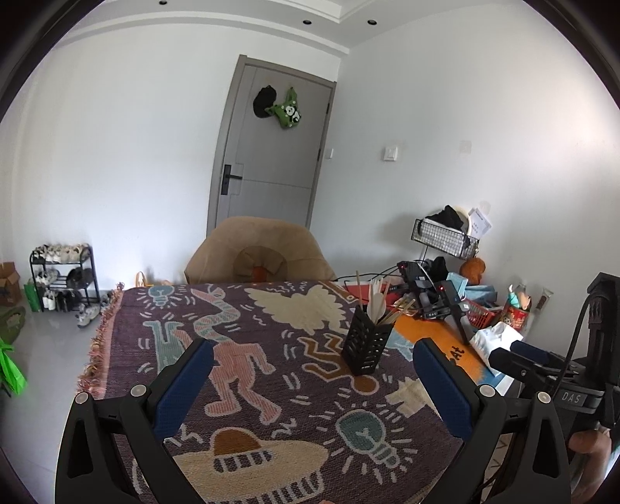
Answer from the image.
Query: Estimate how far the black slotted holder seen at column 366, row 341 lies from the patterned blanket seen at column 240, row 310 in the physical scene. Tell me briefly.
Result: About 323 millimeters apart.
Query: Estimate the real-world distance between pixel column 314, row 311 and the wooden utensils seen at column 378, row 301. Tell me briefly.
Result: The distance is about 251 millimeters.
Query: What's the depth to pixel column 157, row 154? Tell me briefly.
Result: Close to 1298 millimeters.
